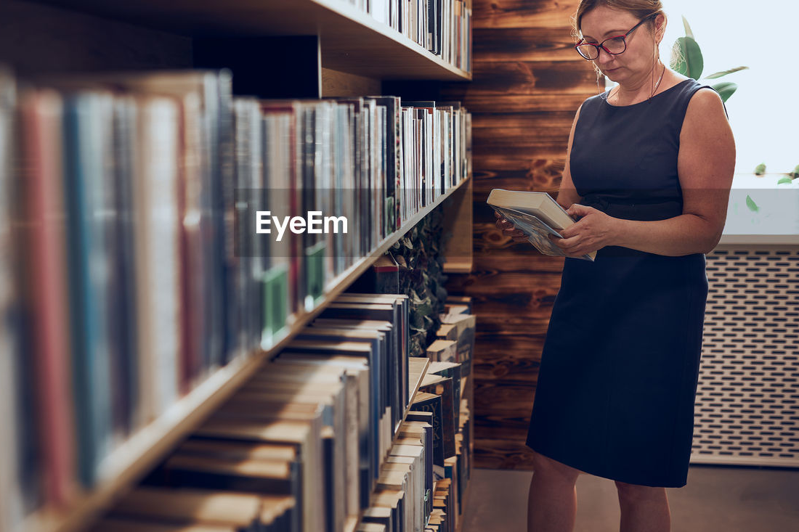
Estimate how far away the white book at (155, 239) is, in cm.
45.6
